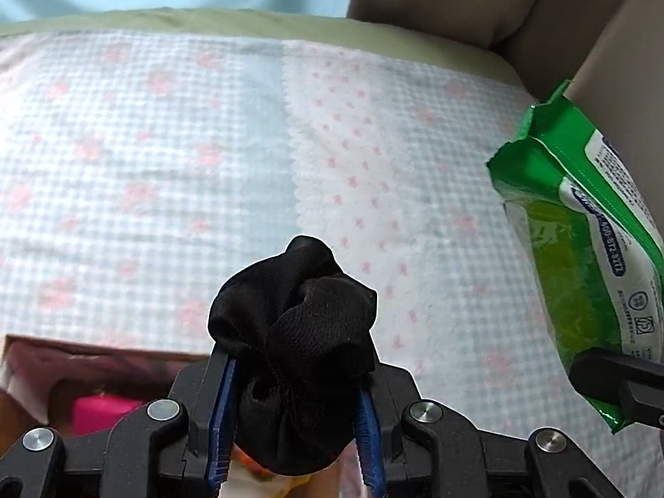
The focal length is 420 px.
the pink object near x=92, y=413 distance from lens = 30.2 cm.
